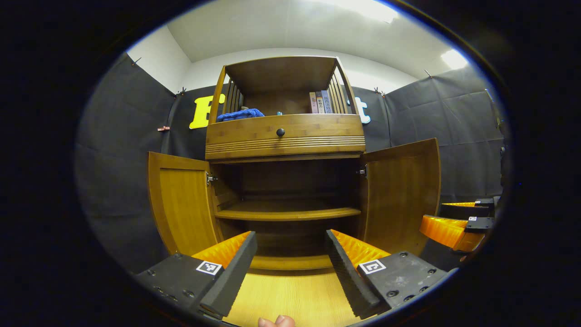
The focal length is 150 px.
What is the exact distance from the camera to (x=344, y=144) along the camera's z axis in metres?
0.443

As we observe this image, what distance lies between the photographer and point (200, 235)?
0.341m

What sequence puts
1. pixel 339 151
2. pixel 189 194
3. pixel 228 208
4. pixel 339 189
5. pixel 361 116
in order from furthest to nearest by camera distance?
pixel 361 116, pixel 339 189, pixel 228 208, pixel 339 151, pixel 189 194

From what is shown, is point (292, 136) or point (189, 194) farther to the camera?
point (292, 136)

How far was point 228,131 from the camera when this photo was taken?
474 millimetres

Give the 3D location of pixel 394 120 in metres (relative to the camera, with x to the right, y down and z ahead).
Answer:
(0.910, -0.452, 0.967)

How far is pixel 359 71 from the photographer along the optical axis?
42.44 inches

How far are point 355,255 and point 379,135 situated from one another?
122.4 cm

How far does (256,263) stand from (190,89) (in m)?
1.604

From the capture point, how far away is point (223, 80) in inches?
21.46

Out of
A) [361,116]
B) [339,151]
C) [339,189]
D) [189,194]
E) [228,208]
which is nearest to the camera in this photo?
[189,194]

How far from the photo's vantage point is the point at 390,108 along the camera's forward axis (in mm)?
993

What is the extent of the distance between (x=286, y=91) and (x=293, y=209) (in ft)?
2.769

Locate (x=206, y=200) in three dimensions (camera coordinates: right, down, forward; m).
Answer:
(-0.291, 0.135, 0.433)

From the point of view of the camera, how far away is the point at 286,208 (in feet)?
1.841

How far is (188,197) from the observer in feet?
1.075

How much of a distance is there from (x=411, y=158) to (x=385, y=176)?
10.8cm

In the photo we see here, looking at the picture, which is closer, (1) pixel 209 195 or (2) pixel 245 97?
(1) pixel 209 195

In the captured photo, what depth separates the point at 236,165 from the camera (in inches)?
30.07

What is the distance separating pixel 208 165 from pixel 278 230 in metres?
0.595

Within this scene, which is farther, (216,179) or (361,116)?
(361,116)

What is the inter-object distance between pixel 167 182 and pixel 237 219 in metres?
0.288

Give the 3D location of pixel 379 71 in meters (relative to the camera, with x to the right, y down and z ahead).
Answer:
(1.029, -1.237, 1.077)
